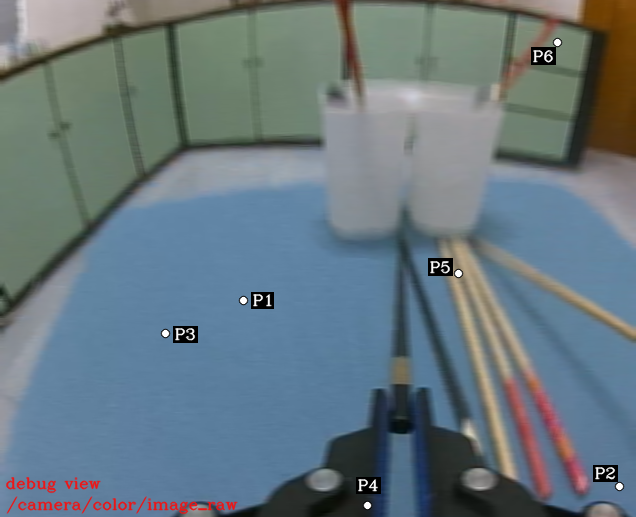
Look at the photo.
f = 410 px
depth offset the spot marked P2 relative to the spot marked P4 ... 8cm
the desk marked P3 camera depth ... 28cm
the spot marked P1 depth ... 30cm
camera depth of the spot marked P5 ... 31cm
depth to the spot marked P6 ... 139cm
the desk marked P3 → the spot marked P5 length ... 23cm
